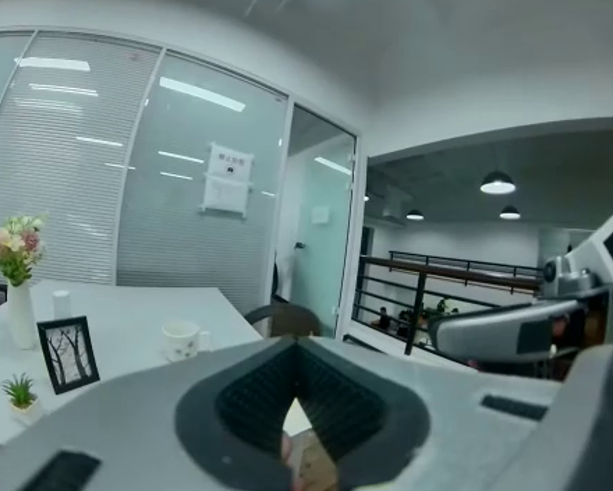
what's the real distance the spot at (112,308) to the spot at (254,48)
(Unit: meters)
~2.11 m
Measure the straight-line distance from the spot at (309,219) to the spot at (452,85). (Unit: meters)
~2.15 m
Farther one, the spot at (254,48) or the spot at (112,308)?
The spot at (254,48)
Could you check which is nearer to the camera, the spot at (452,85) or the spot at (309,219)?
The spot at (452,85)
